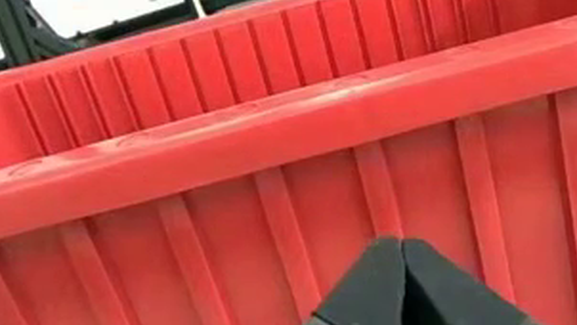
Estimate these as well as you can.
Along the camera's viewing axis, pixel (329,207) is 0.147 m out.
Of pixel (369,262) and pixel (467,201), the camera is farther from pixel (467,201).
A straight line from pixel (329,207) to pixel (532,142) would be 0.050 m long.
Along the camera's viewing axis, pixel (306,228) is 0.149 m out.
The segment joining pixel (467,201) and pixel (64,322) has a length of 0.105 m.
